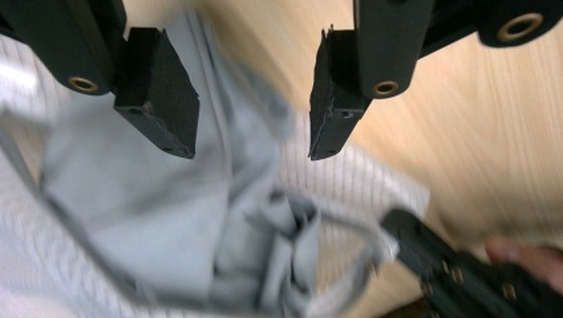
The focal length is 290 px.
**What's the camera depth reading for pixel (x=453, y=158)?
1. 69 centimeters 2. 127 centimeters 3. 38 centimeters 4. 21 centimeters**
4.

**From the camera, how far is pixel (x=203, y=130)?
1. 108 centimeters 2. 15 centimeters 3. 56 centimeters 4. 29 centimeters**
2.

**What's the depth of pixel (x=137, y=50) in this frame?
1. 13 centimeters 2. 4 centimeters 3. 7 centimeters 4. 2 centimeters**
3.

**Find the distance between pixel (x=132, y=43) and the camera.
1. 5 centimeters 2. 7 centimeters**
2.

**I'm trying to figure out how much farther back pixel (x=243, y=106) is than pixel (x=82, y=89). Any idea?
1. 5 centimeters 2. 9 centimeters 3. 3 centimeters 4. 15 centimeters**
2.

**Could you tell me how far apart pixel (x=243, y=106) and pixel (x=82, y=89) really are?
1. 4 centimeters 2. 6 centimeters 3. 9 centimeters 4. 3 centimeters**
3.

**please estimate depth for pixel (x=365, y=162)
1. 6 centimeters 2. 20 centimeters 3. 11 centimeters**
2.

